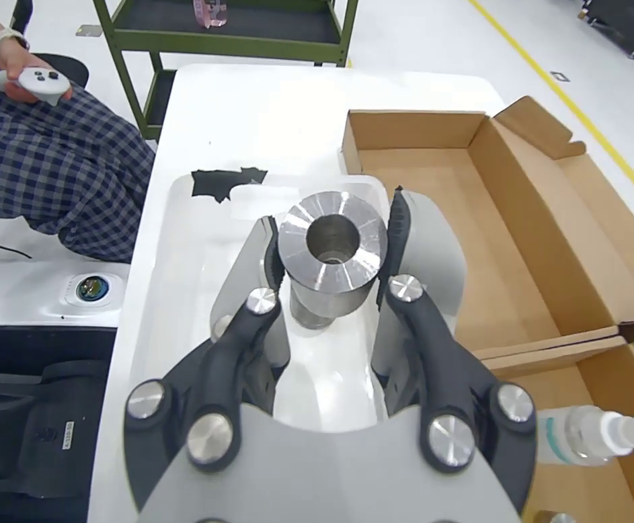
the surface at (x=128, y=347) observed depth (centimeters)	31.0
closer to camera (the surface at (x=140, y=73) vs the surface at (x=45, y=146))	surface at (x=45, y=146)
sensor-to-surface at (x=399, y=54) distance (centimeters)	173.8
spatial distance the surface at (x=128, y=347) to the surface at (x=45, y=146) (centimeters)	40.0
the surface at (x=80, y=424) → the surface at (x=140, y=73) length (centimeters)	141.7
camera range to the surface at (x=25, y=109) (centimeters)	51.9
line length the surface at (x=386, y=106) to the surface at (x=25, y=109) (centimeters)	60.5
